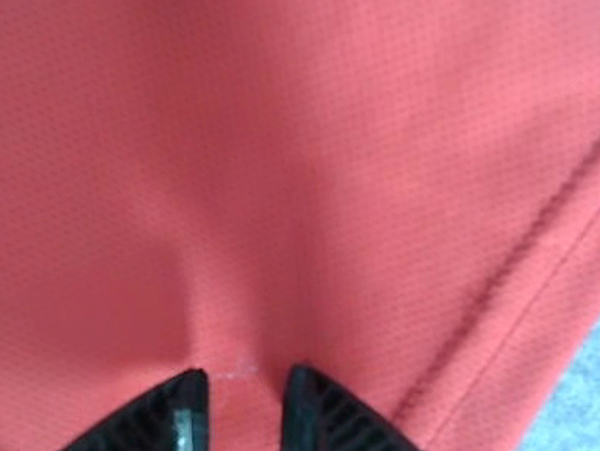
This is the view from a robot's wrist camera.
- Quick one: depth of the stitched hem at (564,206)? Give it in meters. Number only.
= 0.12
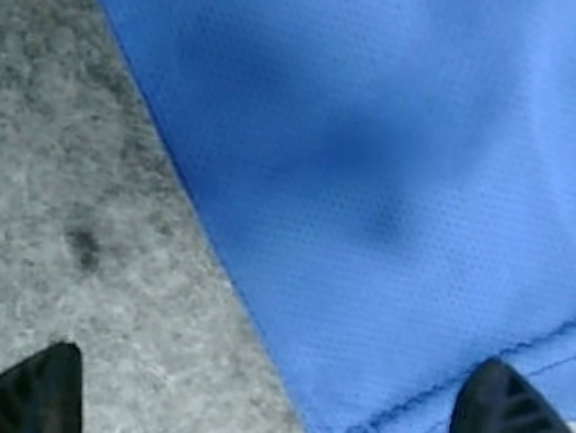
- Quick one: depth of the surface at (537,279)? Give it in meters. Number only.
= 0.17
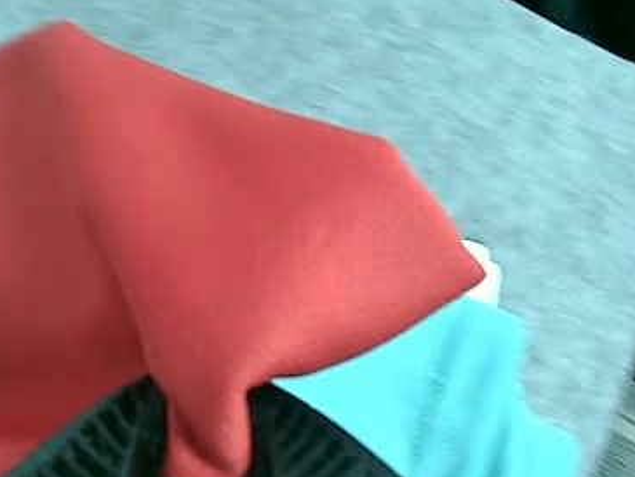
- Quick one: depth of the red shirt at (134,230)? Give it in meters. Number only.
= 0.13
